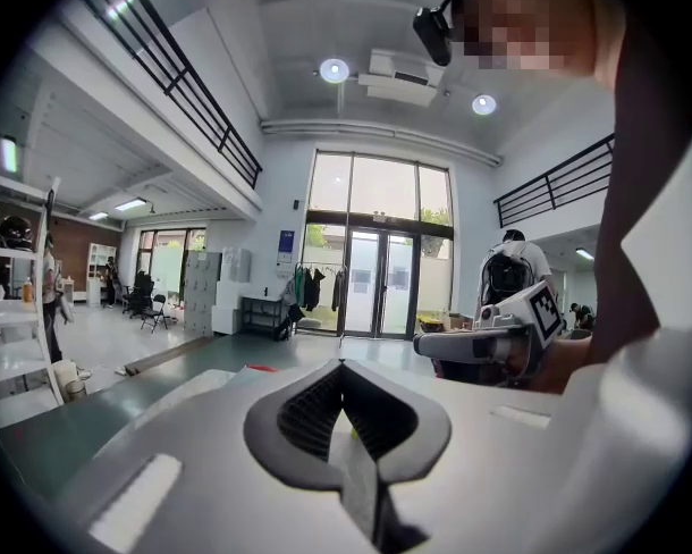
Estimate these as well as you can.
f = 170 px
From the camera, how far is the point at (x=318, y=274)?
Around 3.34 m.

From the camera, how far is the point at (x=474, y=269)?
Around 3.53 m.

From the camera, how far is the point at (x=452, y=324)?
Around 3.05 m.

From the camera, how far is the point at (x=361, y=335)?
Around 3.75 m.

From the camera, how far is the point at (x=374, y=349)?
Around 3.15 m.

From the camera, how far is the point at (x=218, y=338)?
Around 2.54 m.

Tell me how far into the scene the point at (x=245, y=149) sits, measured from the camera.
Looks like 2.66 m.

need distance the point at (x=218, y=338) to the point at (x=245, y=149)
3.73 m or so.

